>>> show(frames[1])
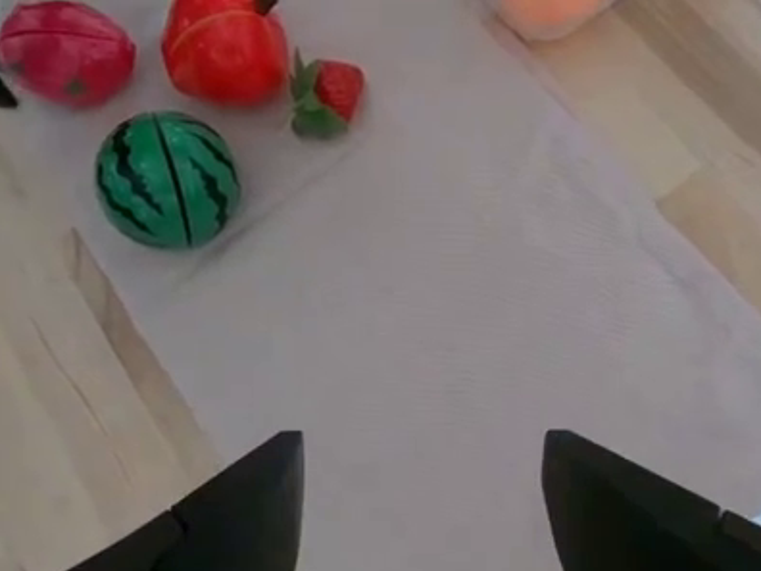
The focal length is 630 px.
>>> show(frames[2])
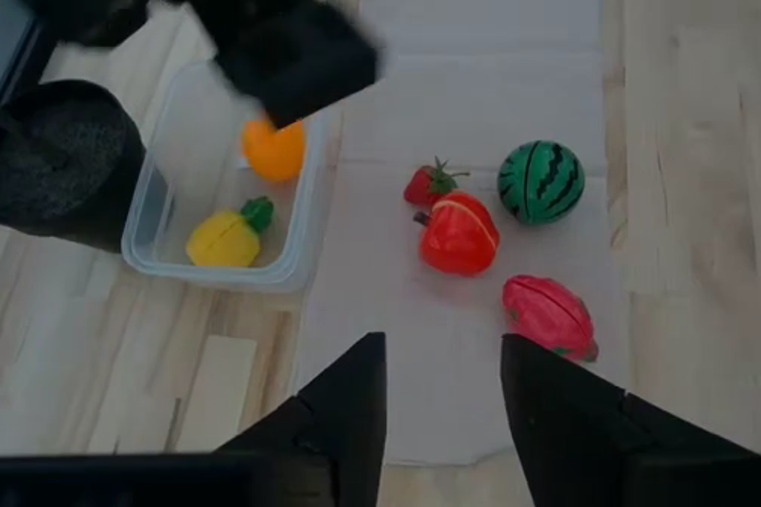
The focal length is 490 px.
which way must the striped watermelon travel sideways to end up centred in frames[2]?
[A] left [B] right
A
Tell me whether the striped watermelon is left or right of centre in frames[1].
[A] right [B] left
B
